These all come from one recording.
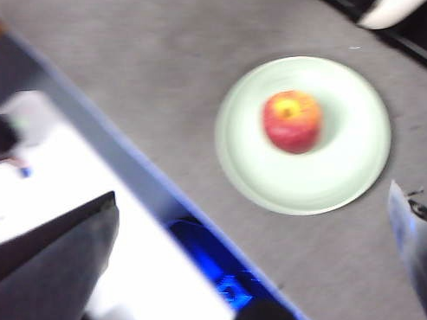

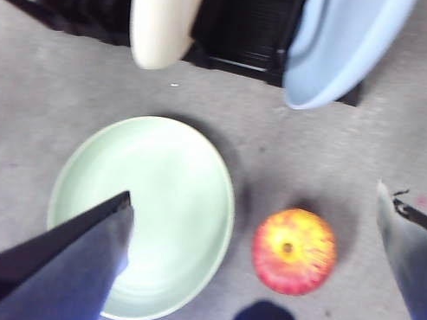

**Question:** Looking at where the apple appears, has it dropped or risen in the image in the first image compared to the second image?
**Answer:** risen

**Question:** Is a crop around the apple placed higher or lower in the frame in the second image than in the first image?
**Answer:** lower

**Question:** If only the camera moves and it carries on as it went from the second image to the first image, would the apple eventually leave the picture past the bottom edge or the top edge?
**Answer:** the top edge

